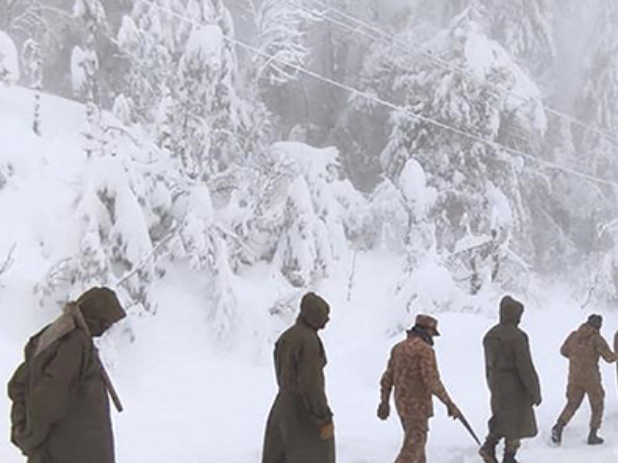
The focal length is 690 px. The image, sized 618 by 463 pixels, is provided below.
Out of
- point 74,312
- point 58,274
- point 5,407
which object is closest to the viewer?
point 74,312

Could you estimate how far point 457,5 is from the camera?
69.2 ft

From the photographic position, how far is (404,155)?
16.8 m

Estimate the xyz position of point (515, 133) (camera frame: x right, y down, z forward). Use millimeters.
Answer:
(5223, -2481, 17318)

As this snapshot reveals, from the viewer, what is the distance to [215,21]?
15799 mm

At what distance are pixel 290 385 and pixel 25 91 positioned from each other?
11430 mm

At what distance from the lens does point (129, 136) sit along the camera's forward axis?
10740 mm

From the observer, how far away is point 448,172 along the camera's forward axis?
16598 millimetres

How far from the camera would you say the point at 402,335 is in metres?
11.2

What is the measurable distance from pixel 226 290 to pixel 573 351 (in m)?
4.99

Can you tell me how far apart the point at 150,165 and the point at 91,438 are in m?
6.85

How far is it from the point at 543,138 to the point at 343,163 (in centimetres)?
664

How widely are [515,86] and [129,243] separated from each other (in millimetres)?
10414

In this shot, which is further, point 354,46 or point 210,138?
point 354,46

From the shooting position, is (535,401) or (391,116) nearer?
(535,401)

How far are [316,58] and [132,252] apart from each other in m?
12.3

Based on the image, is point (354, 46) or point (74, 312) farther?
point (354, 46)

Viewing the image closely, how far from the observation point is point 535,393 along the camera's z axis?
662 cm

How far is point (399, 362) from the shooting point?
6.04 meters

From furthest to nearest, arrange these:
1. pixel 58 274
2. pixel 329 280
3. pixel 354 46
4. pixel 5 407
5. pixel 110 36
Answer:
pixel 354 46
pixel 110 36
pixel 329 280
pixel 58 274
pixel 5 407

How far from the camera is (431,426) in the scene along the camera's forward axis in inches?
344

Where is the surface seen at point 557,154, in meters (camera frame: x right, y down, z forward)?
(8.12, -2.56, 22.13)

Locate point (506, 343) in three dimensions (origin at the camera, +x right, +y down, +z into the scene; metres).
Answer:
(2.00, 1.13, 6.79)
